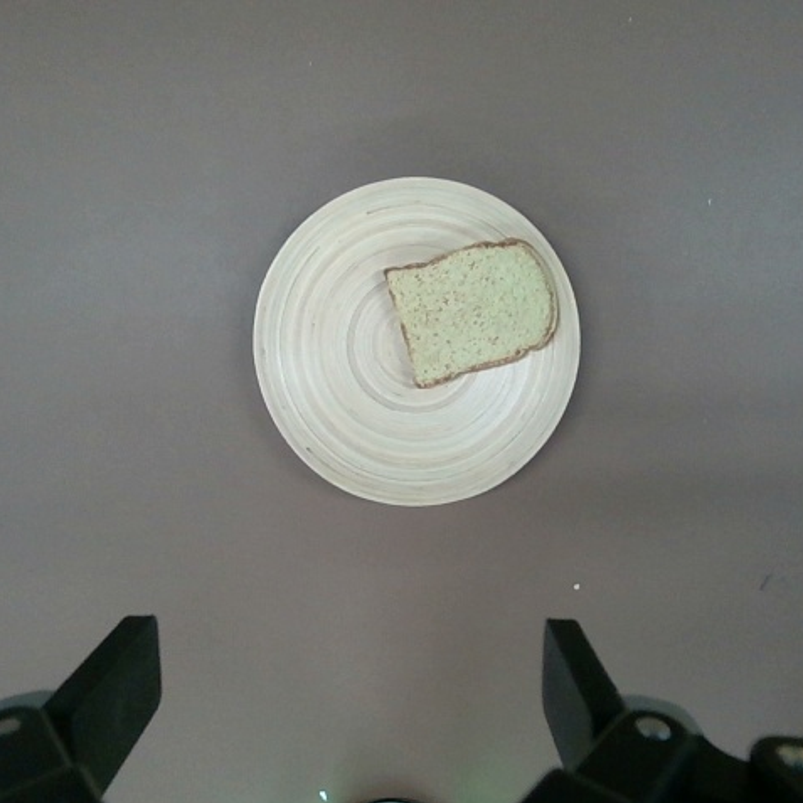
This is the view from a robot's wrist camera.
(1) Let's figure out how wide the plate seen at (393, 441) is.
Solution: Around 29.9 cm across.
(2) Is the bread seen at (475, 307)'s width under 6 cm?
Solution: No.
